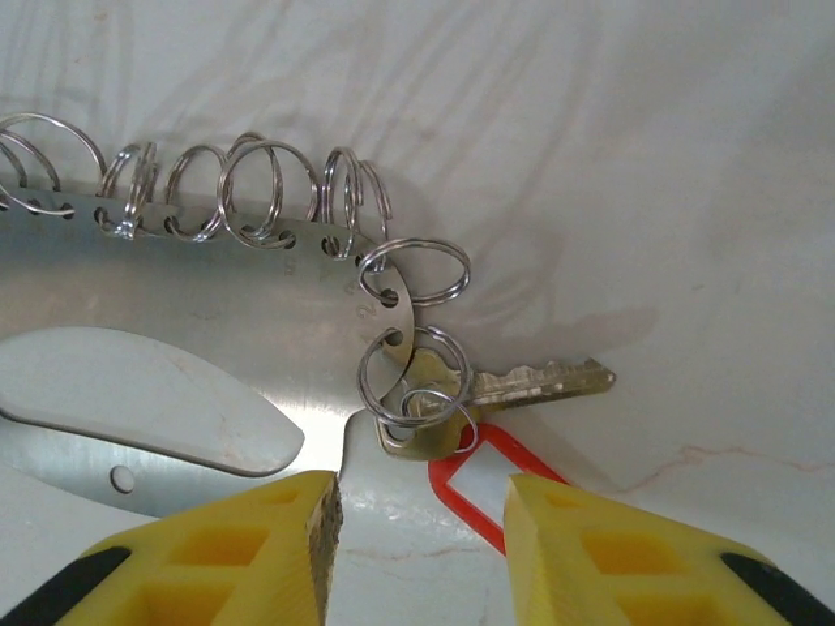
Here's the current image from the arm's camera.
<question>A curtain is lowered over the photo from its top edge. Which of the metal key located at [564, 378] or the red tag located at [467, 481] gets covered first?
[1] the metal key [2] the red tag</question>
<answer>[1] the metal key</answer>
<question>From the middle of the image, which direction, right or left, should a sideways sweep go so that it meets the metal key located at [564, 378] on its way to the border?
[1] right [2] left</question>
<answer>[1] right</answer>
